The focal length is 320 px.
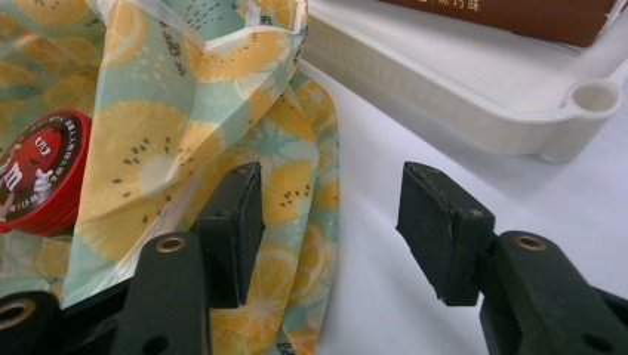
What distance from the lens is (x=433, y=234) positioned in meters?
0.082

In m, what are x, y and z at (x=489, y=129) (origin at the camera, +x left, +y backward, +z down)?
(-0.075, -0.136, -0.020)

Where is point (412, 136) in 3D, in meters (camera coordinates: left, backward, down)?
(-0.053, -0.173, -0.022)

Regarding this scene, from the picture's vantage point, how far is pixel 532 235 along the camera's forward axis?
0.069 meters

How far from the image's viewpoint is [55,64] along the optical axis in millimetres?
225

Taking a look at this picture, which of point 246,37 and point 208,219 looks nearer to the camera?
point 208,219

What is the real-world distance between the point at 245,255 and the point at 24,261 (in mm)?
207

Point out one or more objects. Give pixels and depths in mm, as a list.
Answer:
- red round tin [40,173]: 147 mm
- fruit-print cloth bag [184,111]: 100 mm

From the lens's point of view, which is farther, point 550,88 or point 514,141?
point 550,88

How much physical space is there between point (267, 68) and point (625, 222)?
0.151 metres

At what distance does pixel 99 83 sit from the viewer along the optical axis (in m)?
0.086

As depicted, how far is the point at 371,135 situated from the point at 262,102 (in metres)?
0.087

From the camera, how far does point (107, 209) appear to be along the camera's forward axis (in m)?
0.081

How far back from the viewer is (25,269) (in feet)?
0.647

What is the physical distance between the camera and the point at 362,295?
0.149 metres

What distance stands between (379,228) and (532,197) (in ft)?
0.225

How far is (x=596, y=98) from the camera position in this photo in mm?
115

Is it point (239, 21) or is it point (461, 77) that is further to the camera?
point (461, 77)
